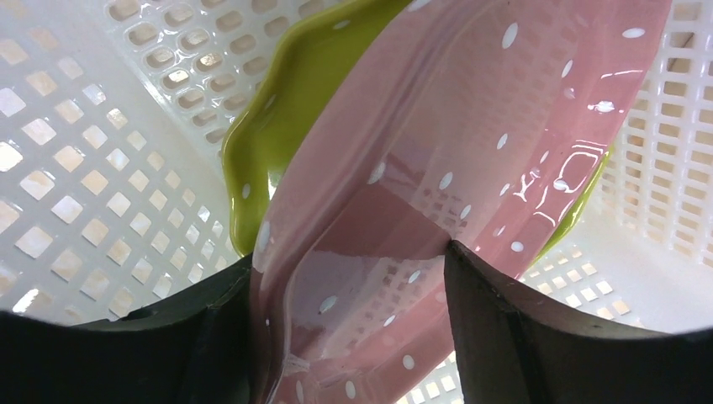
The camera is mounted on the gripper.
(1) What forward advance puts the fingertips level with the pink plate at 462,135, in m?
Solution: 0.01m
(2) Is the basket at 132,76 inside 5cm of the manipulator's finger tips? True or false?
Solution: False
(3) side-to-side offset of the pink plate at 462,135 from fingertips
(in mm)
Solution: Right by 32mm
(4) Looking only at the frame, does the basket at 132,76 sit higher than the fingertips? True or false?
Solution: True
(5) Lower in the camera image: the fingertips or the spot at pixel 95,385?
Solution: The spot at pixel 95,385
